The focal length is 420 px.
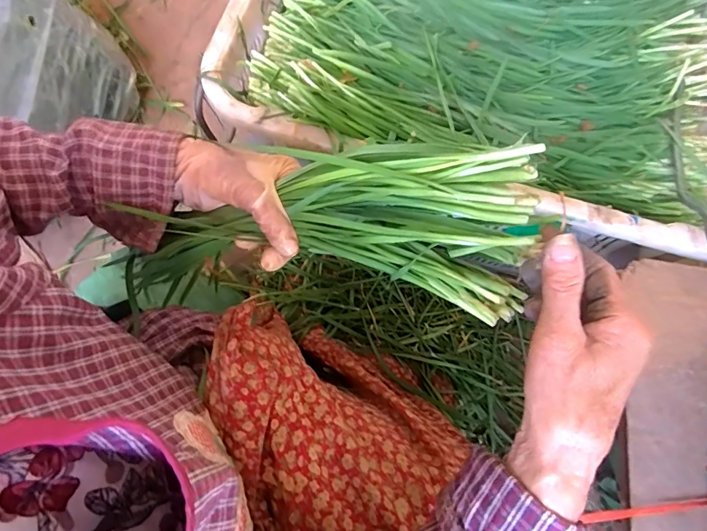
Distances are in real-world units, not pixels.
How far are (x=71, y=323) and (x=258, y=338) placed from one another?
0.172 m

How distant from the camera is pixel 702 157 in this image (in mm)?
490

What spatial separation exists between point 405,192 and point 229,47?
35.1 cm

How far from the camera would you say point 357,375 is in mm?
543

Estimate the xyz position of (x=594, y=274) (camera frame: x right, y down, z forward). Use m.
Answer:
(0.143, 0.005, 0.252)

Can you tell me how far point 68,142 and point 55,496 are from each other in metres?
0.245

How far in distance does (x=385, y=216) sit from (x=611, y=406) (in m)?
0.177

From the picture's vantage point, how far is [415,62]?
53.7cm

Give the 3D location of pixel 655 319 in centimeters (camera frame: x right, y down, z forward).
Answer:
(30.1, 5.4, 42.2)

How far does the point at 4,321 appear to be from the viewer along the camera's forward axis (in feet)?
0.710

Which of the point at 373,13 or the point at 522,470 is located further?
the point at 373,13

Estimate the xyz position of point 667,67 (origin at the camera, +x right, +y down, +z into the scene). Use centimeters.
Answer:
(36.4, -22.9, 49.1)

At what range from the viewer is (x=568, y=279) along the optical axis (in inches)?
8.98

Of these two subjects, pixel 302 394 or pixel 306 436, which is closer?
pixel 306 436

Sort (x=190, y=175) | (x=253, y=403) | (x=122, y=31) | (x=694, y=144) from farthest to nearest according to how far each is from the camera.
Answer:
1. (x=122, y=31)
2. (x=694, y=144)
3. (x=253, y=403)
4. (x=190, y=175)

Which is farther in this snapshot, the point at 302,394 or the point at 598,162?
the point at 598,162

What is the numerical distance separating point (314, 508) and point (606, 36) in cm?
62.6

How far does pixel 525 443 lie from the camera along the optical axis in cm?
22.3

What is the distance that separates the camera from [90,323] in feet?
0.951

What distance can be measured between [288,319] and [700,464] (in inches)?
21.77

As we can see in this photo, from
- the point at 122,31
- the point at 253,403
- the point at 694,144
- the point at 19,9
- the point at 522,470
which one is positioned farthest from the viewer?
the point at 122,31

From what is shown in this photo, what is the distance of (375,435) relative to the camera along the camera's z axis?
0.403 m

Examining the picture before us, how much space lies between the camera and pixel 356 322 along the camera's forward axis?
74.9 centimetres
